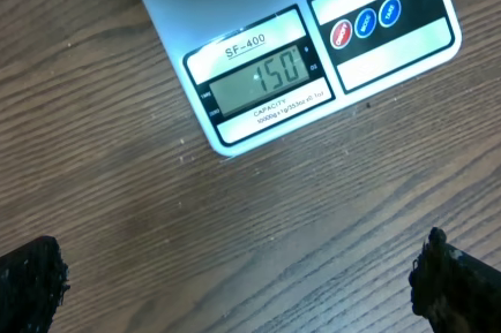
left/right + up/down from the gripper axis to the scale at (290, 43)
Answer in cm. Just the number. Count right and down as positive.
2.4, -2.3
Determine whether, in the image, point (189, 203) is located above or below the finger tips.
above
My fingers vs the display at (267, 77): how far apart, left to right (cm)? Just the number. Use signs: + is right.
1.1
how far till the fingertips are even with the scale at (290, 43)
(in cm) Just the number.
13.2
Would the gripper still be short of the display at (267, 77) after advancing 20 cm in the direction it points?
no
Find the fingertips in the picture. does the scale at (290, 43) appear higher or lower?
higher
